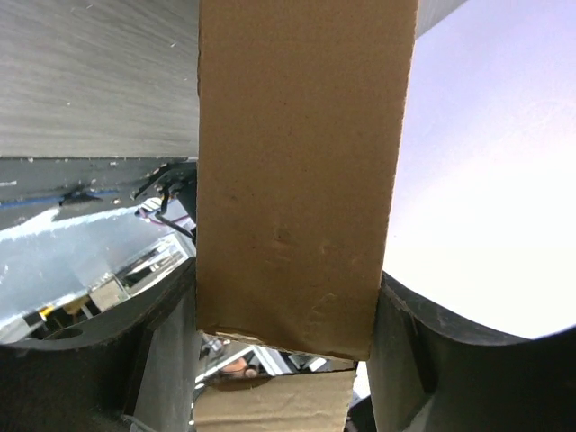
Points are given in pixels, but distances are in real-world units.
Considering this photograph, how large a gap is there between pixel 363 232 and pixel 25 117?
0.222 m

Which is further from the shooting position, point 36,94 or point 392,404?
point 36,94

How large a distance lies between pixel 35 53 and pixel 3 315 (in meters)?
0.567

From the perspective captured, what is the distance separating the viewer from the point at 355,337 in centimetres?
10.8

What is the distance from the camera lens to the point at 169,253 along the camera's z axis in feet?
3.630

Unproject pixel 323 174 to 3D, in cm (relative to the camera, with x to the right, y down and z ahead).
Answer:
(1.0, -1.2, 9.7)

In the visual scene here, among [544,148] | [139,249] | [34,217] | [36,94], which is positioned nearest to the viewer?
[36,94]

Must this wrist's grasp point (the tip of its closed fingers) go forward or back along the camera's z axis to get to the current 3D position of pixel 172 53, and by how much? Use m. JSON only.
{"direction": "forward", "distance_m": 0.098}

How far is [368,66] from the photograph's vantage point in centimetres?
8.9

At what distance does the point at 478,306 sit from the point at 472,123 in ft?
1.254

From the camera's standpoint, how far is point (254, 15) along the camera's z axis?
8.9 cm

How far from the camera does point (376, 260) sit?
0.101m

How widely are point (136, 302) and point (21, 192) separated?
26.4 cm

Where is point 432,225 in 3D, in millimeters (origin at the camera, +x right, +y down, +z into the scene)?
(304, 16, 747)

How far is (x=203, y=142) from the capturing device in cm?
9.8

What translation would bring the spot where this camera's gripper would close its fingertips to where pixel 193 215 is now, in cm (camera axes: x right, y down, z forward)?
(-13.4, -2.2, 36.1)

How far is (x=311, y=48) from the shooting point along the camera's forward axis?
0.090 m

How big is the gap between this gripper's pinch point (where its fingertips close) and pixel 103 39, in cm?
16.1

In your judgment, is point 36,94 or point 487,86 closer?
point 36,94

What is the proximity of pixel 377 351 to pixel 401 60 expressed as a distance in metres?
0.077

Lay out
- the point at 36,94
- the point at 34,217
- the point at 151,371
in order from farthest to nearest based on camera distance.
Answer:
the point at 34,217 > the point at 36,94 > the point at 151,371

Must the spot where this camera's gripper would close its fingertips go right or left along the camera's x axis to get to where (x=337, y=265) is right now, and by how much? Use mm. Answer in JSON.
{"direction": "right", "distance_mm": 17}

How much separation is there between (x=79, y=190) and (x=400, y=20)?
1.152ft

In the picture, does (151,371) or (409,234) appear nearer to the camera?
(151,371)

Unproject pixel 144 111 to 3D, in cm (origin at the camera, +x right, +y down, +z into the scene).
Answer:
(-12.0, -8.8, 29.1)

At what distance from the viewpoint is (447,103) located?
69.9 cm

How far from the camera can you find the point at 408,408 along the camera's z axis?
0.074m
